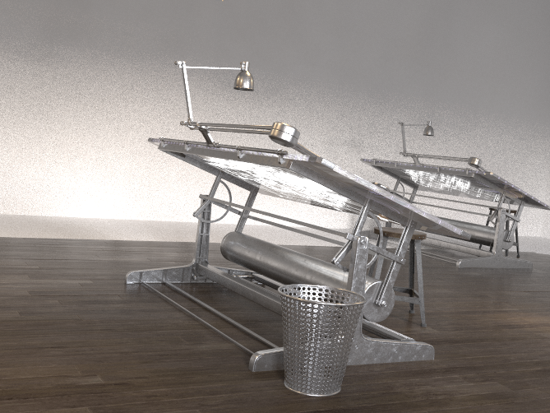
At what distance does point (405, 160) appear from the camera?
968cm

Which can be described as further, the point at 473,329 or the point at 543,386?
the point at 473,329

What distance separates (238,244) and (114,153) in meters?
3.66

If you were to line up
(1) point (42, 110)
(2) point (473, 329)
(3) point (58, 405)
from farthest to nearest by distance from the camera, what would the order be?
(1) point (42, 110), (2) point (473, 329), (3) point (58, 405)

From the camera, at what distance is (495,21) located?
1016 cm

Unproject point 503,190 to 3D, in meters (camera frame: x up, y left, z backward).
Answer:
(0.16, -2.21, -7.04)

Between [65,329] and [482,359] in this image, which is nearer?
[65,329]

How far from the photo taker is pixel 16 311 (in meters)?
3.60

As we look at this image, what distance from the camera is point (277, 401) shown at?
8.87ft

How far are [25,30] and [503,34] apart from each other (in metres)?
6.53

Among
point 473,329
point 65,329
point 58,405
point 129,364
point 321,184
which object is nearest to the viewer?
point 58,405

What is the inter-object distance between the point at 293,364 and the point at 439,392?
650 mm

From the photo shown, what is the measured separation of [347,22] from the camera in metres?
8.98

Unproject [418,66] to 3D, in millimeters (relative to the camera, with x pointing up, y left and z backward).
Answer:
(1857, -1905, -9599)

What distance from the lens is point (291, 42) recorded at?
8638 mm

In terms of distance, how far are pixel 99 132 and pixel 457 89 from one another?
5.01m

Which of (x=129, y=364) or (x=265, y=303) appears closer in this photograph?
(x=129, y=364)

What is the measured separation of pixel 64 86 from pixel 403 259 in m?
5.11

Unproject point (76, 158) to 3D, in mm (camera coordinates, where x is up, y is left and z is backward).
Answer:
(503, 2076, -7580)

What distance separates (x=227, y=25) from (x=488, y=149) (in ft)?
14.3

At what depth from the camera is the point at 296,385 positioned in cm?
291

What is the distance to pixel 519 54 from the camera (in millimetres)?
10450

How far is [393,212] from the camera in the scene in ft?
11.1
